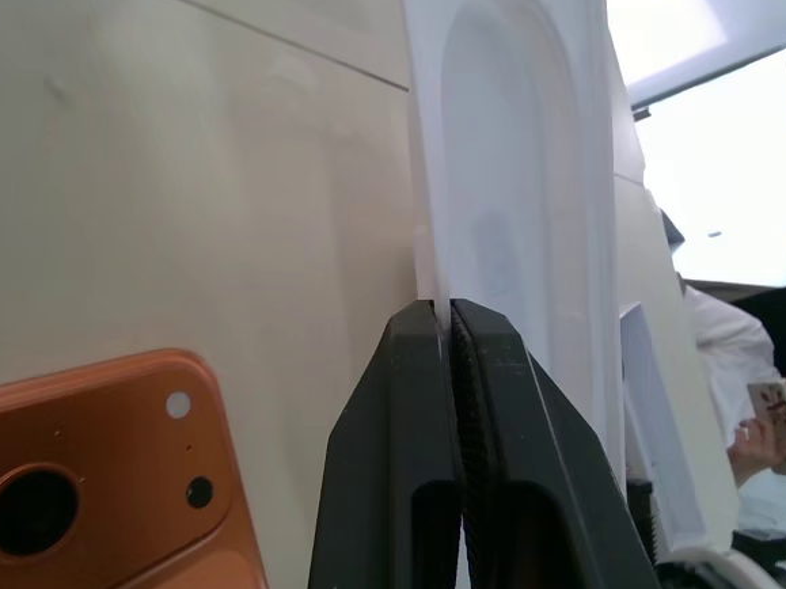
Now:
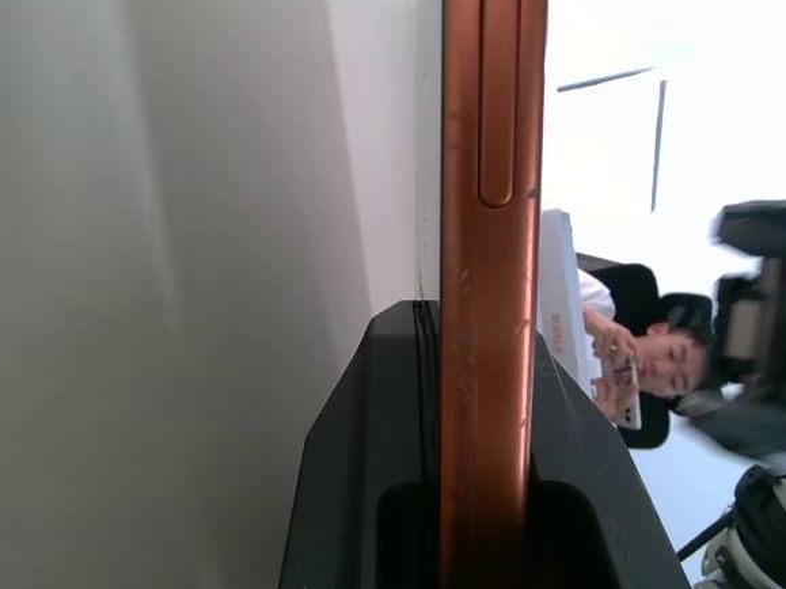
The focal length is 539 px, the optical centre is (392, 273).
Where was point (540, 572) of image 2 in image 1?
on the gripper
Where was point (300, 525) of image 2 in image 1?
on the gripper
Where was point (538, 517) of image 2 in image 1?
on the gripper
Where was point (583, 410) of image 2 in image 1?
on the gripper
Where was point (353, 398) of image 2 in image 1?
on the gripper
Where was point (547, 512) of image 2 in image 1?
on the gripper
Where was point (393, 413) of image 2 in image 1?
on the gripper
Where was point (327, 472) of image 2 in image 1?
on the gripper
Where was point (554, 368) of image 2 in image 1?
on the gripper
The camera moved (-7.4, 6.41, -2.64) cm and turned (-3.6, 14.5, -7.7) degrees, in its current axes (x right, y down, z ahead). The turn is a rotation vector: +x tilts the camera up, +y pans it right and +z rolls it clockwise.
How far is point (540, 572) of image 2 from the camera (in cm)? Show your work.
Same point in image 1: it moves with the camera, so can't triangulate
Estimated depth ≈ 6.1 cm
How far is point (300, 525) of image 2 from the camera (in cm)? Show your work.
Same point in image 1: it moves with the camera, so can't triangulate
Estimated depth ≈ 5.7 cm
